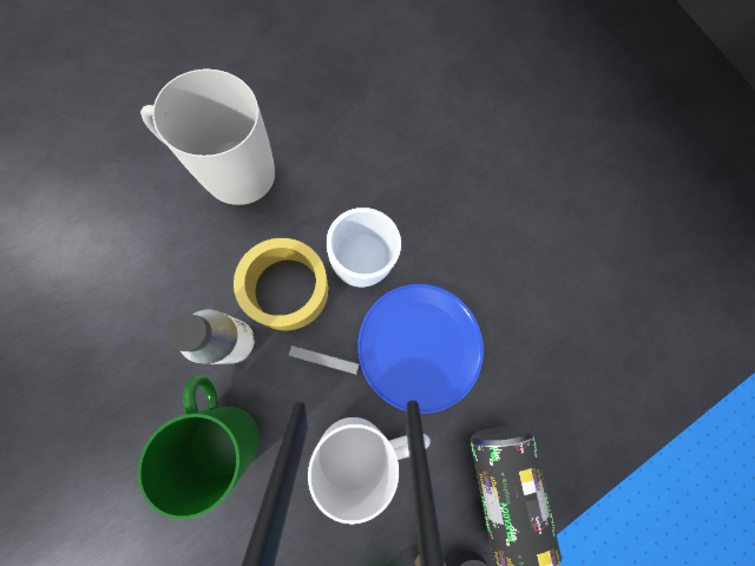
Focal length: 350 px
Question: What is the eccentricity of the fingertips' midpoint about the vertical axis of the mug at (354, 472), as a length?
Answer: ~8.1cm

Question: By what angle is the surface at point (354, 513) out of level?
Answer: ~87°

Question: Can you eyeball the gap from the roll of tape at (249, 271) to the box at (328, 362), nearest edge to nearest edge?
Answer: ~1.9cm

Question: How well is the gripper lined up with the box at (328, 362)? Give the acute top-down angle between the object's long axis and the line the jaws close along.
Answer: ~16°

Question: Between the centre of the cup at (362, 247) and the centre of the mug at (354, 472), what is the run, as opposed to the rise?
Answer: ~22.8cm

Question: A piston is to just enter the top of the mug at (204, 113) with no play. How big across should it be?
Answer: ~9.6cm

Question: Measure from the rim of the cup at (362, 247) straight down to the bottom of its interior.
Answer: ~5.9cm

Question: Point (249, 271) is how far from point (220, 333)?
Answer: ~10.0cm

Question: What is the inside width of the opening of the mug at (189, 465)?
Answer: ~7.6cm

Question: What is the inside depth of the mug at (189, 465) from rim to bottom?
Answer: ~8.9cm

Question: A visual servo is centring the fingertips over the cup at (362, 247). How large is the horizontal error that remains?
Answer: ~14.8cm

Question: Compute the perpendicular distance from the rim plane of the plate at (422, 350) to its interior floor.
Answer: ~0.8cm

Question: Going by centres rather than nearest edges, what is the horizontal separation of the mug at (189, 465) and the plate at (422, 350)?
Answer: ~24.2cm

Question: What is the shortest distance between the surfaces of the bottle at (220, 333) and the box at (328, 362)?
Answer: ~4.1cm

